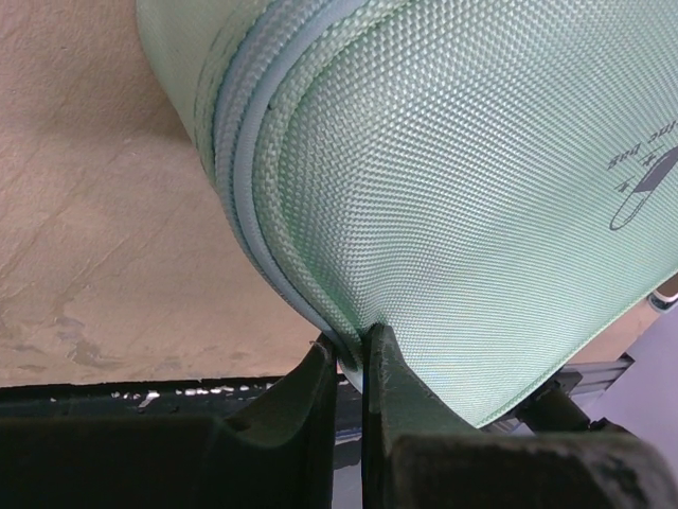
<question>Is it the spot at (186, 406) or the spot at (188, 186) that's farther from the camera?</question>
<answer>The spot at (186, 406) is deeper.</answer>
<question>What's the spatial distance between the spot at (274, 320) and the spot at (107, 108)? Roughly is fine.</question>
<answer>About 14 cm.</answer>
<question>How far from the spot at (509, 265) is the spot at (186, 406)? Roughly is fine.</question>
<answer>About 20 cm, straight-line.</answer>
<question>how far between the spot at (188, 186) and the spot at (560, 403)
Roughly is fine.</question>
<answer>About 51 cm apart.</answer>
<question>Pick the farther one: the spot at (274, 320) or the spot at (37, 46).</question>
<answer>The more distant is the spot at (274, 320).</answer>
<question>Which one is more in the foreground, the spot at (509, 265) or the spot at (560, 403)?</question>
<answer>The closer one is the spot at (509, 265).</answer>
